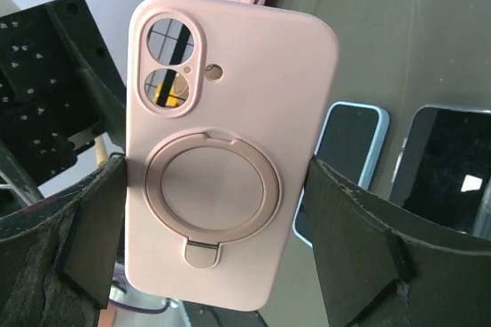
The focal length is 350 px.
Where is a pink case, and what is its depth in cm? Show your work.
Position in the image: (219, 162)
Edge pixels: (127, 136), (307, 168)
Span in pixels = sqrt((307 - 127)^2 + (168 - 136)^2) = 183 px
Actual span ≈ 7.1 cm
Depth = focal length * actual span / span in pixels = 350 * 7.1 / 183 = 13.6 cm
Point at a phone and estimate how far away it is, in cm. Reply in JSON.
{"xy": [449, 175], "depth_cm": 25.0}
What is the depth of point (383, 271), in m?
0.07
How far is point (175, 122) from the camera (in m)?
0.13
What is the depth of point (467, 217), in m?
0.23
